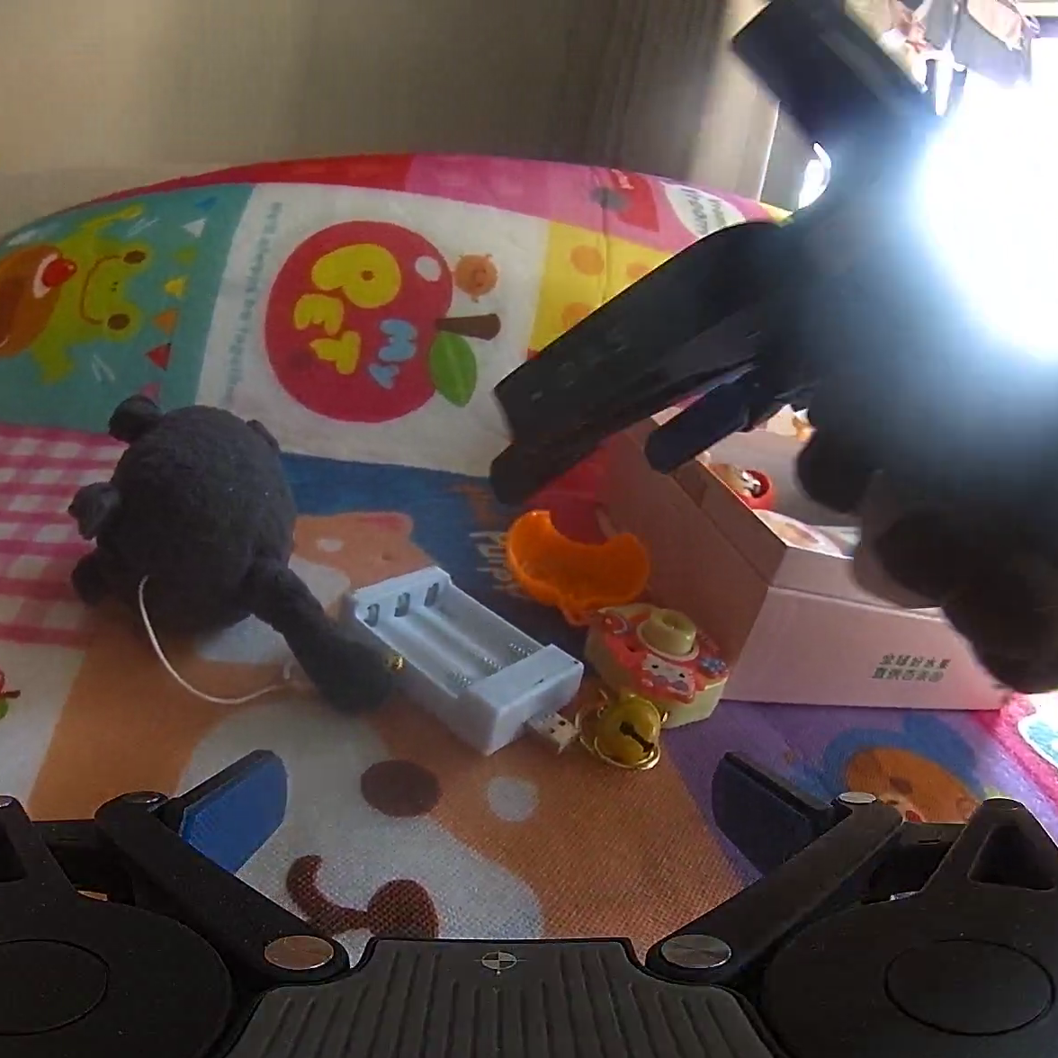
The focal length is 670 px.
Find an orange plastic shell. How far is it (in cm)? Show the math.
Position in the image: (576, 559)
Endpoints: (499, 551), (644, 591)
Size in pixels = sqrt((644 - 499)^2 + (591 - 551)^2) = 150 px
Real size: about 6.2 cm
Distance = focal length * real size / size in pixels = 670 * 6.2 / 150 = 27.7 cm
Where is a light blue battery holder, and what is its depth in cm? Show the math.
Position in the image: (468, 658)
Endpoints: (354, 591), (545, 717)
Size in pixels = sqrt((545 - 354)^2 + (717 - 591)^2) = 229 px
Real size: about 7.9 cm
Distance = focal length * real size / size in pixels = 670 * 7.9 / 229 = 23.1 cm
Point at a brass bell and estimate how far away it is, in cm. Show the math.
Position in the image: (625, 734)
Endpoints: (619, 767), (622, 693)
Size in pixels = sqrt((622 - 619)^2 + (767 - 693)^2) = 74 px
Real size: about 2.4 cm
Distance = focal length * real size / size in pixels = 670 * 2.4 / 74 = 21.7 cm
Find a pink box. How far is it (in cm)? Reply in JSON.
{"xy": [837, 649], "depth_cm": 24.3}
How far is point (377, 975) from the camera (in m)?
0.058
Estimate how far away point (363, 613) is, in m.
0.230
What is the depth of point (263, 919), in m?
0.066
